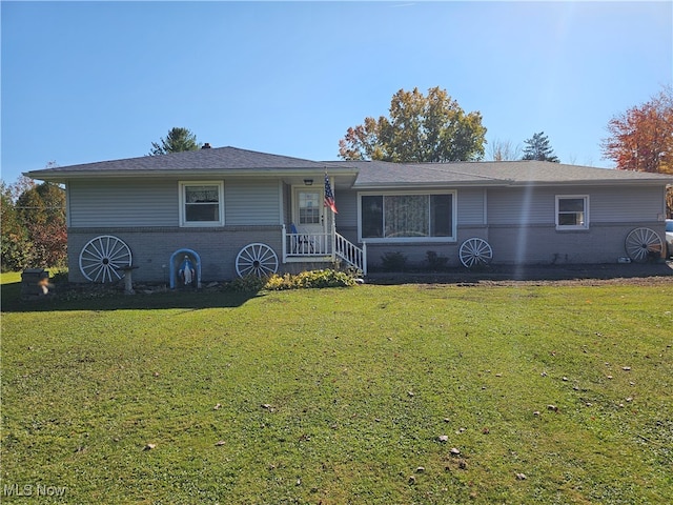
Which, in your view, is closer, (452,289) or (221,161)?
(452,289)

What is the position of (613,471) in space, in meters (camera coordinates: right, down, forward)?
(1.79, 1.41, 2.68)

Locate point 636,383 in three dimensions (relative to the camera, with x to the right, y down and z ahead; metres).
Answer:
(2.83, 1.23, 3.92)

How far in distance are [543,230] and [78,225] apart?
13862 mm

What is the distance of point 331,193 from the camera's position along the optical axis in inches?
404

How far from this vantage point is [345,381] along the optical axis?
13.2 ft

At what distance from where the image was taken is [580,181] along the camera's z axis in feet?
42.9

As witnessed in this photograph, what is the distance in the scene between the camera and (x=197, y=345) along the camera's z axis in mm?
5137

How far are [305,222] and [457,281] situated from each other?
5124mm

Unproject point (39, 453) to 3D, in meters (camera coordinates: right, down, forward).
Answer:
(-2.07, 1.40, 2.89)

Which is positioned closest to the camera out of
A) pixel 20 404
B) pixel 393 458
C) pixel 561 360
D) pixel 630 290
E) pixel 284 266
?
pixel 393 458

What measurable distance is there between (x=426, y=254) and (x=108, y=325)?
31.4 ft

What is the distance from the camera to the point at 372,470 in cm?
271

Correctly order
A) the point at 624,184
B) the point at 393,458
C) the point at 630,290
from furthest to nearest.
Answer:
the point at 624,184 > the point at 630,290 > the point at 393,458

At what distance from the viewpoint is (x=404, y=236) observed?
13.5m

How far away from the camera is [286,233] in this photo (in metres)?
11.6

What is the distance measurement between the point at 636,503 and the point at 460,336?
9.78ft

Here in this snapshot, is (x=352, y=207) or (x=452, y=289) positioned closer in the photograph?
(x=452, y=289)

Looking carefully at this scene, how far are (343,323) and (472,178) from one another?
854 cm

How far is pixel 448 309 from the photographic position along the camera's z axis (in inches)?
270

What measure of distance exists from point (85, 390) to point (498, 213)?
1286cm

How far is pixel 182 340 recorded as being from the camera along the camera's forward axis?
5.36 m

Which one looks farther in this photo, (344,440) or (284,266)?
(284,266)
